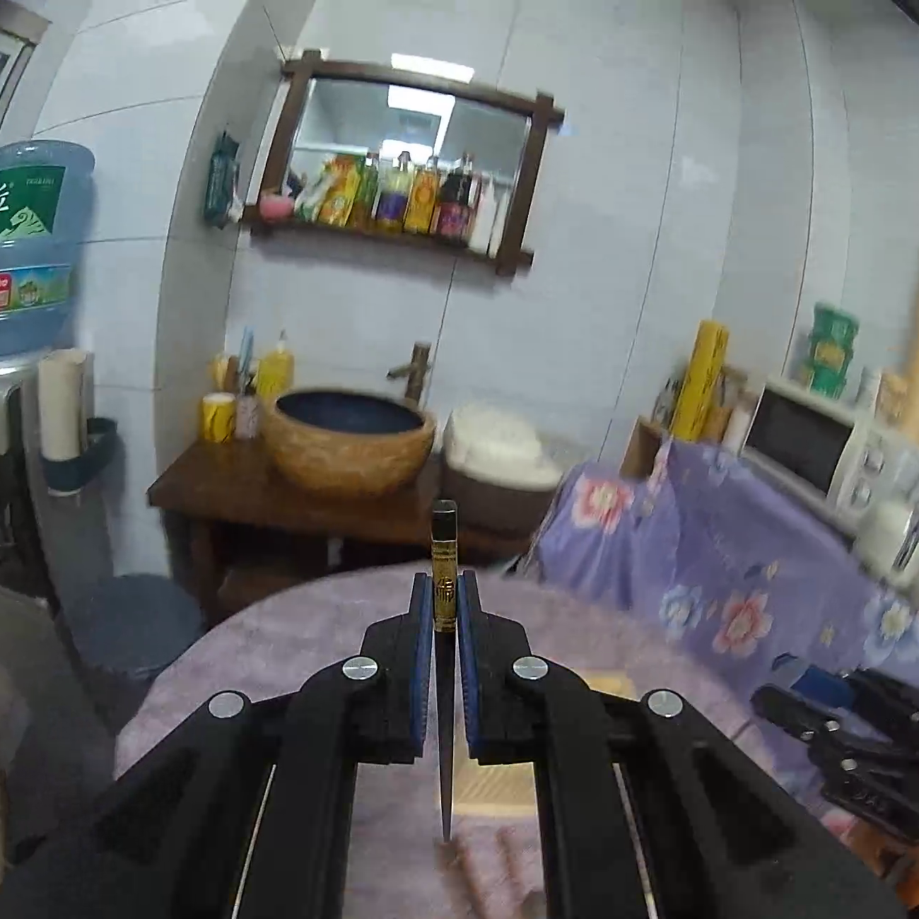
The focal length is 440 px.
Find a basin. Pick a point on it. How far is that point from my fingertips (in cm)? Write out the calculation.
Where the fingertips would meet: at (444, 588), depth ≈ 13.1 cm
Basin: at (336, 442), depth ≈ 76.1 cm
Forward = object depth - fingertip depth = 76.1 - 13.1 = 63.0 cm
Right of the fingertips ≈ -19.6 cm
Down from the fingertips ≈ -9.3 cm
Straight-line distance = sqrt(forward^2 + right^2 + down^2) = sqrt(63.0^2 + (-19.6)^2 + (-9.3)^2) = 66.6 cm
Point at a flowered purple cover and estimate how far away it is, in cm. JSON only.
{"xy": [705, 553], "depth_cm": 93.0}
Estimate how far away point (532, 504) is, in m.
0.822
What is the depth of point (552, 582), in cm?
86.2
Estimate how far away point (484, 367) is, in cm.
119.0
